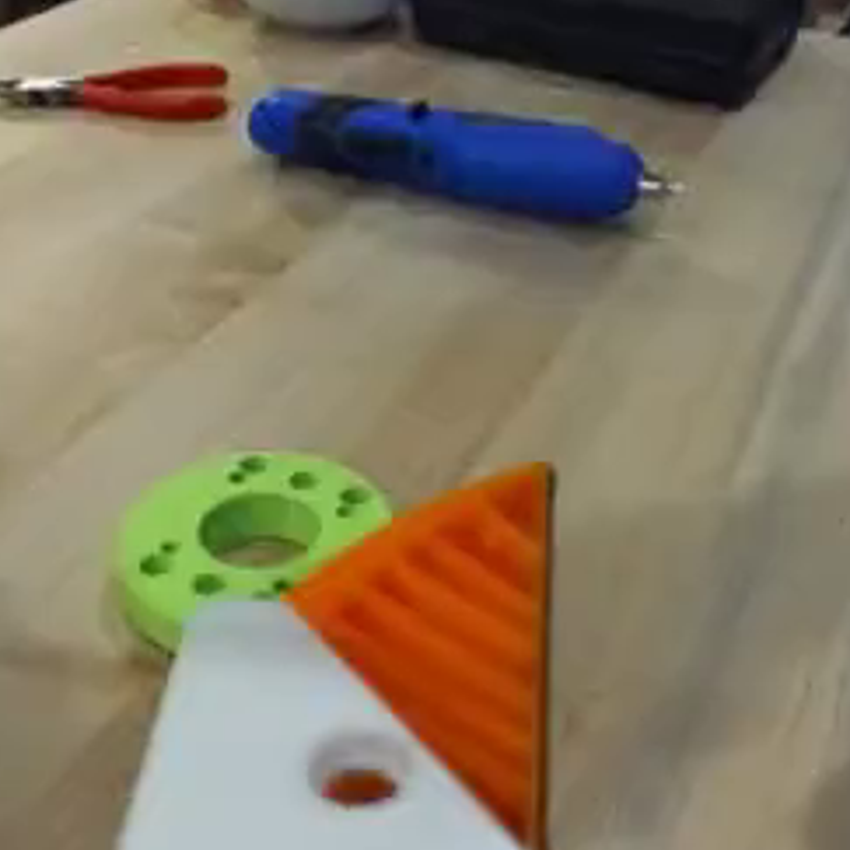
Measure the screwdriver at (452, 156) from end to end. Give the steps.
Actual size ≈ 22.4 cm
Opposite edges: (251, 129), (677, 187)
Apparent size = sqrt((677 - 251)^2 + (187 - 129)^2) = 430 px
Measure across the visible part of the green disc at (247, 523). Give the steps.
Actual size ≈ 8.5 cm
Opposite edges: (120, 589), (350, 470)
Apparent size = sqrt((350 - 120)^2 + (589 - 470)^2) = 259 px
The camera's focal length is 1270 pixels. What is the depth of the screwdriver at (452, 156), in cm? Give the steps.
Distance from the camera = focal length * actual size / apparent size = 1270 * 22.4 / 430 = 66.2 cm
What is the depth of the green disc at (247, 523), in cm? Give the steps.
Distance from the camera = focal length * actual size / apparent size = 1270 * 8.5 / 259 = 41.7 cm
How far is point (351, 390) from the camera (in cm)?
50.8
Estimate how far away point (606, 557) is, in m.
0.436
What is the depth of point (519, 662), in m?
0.157
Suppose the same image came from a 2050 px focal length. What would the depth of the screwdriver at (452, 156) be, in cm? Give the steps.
Distance from the camera = focal length * actual size / apparent size = 2050 * 22.4 / 430 = 106.8 cm
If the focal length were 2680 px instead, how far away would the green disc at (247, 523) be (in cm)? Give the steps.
Distance from the camera = focal length * actual size / apparent size = 2680 * 8.5 / 259 = 88.0 cm
